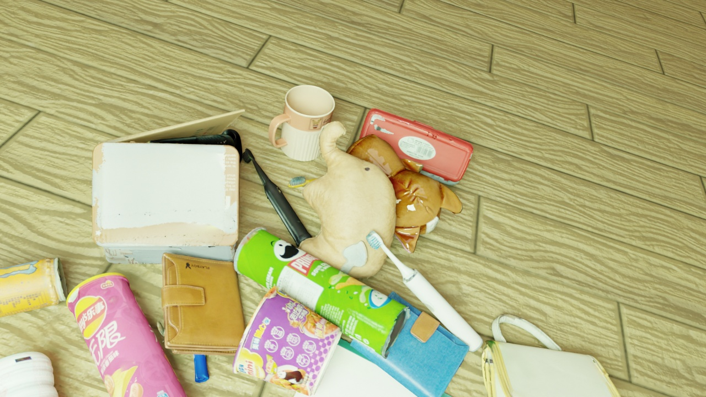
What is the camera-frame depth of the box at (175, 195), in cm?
67.1
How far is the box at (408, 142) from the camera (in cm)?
93.3
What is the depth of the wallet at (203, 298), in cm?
63.8
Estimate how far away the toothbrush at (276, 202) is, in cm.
80.8
